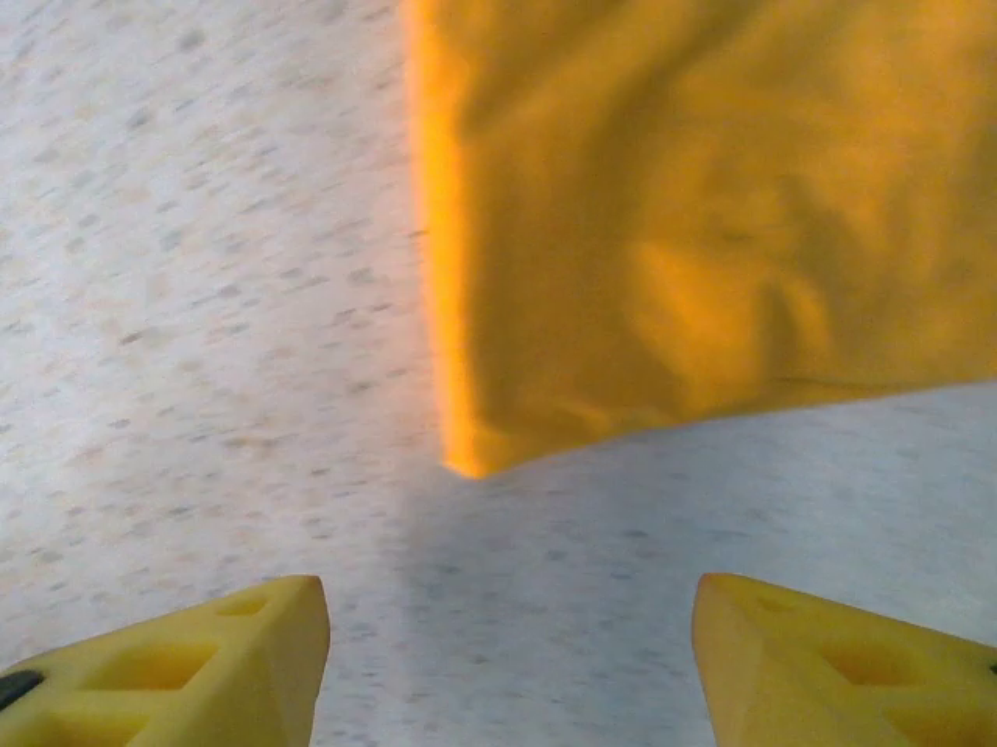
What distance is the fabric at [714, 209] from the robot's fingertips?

About 157 mm

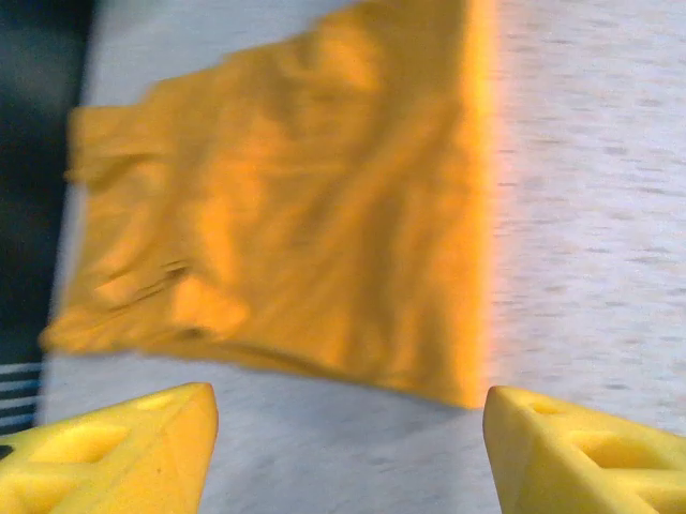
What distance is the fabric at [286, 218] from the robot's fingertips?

About 199 mm

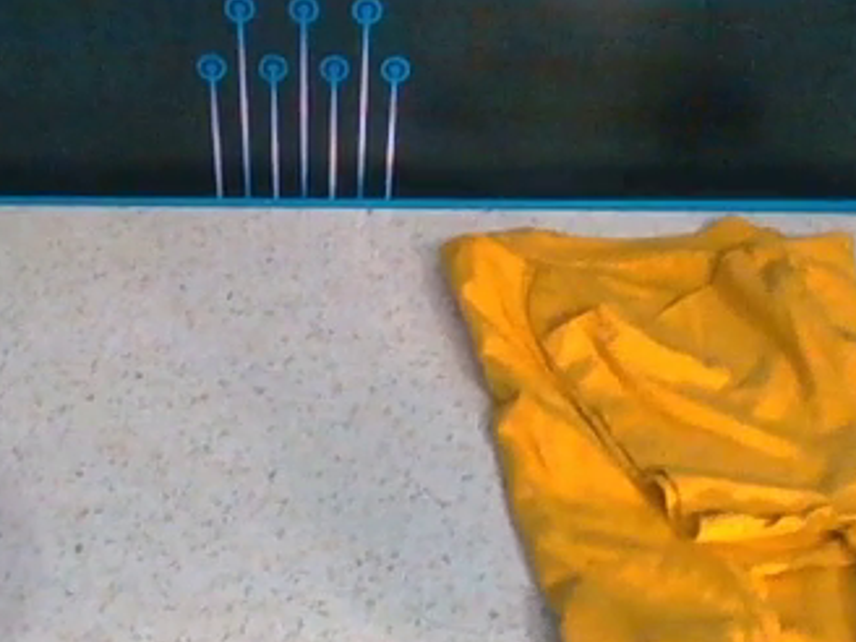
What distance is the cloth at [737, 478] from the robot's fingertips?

About 435 mm

